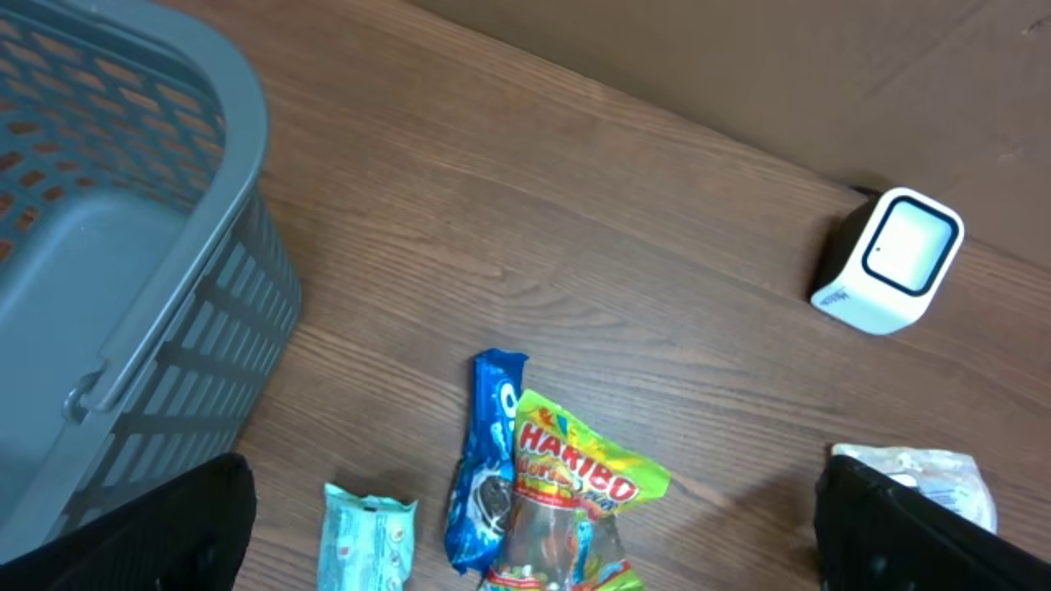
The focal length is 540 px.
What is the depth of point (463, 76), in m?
0.587
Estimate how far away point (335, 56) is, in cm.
57.4
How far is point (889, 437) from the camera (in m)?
0.534
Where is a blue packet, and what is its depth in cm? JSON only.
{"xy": [480, 503], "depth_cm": 44.1}
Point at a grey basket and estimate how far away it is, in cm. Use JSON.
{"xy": [151, 294], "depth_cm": 22.2}
